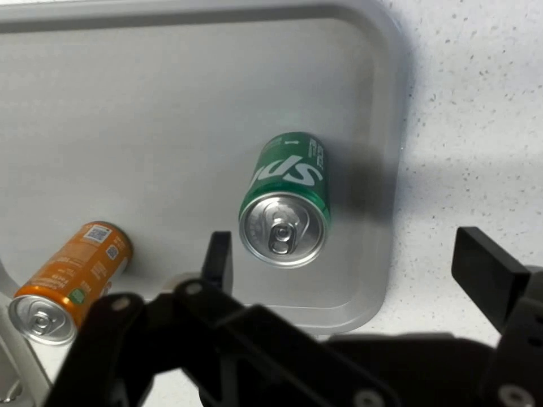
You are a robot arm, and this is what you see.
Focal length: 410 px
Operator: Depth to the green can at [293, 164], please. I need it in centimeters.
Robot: 25.7
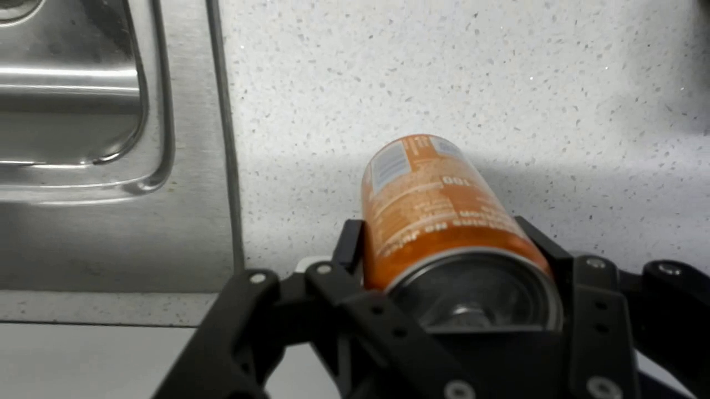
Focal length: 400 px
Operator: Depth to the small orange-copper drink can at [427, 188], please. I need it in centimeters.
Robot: 14.6
